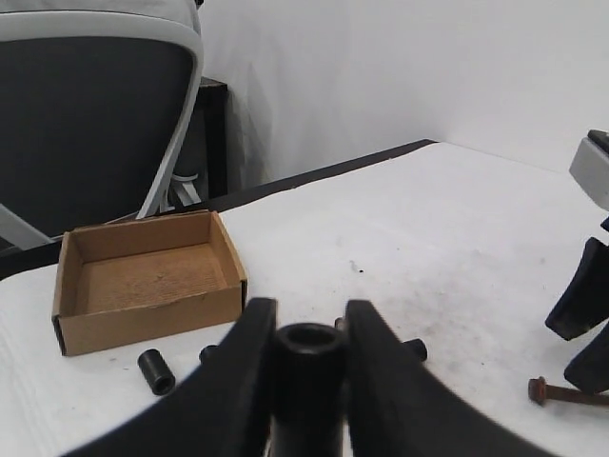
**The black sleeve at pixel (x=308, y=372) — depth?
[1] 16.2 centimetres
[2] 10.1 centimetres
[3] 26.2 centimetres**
2

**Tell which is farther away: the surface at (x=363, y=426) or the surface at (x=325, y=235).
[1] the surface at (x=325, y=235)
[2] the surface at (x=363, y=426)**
1

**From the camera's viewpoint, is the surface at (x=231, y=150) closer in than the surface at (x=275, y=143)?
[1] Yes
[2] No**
2

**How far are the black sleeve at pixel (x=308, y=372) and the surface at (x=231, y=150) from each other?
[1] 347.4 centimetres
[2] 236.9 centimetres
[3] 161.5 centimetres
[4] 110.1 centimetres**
3

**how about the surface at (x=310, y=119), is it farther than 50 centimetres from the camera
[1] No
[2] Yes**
2

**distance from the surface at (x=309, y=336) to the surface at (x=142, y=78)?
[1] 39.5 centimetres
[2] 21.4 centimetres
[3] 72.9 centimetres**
3

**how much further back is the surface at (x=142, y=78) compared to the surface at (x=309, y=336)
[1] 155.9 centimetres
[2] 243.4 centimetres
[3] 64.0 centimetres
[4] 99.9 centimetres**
3

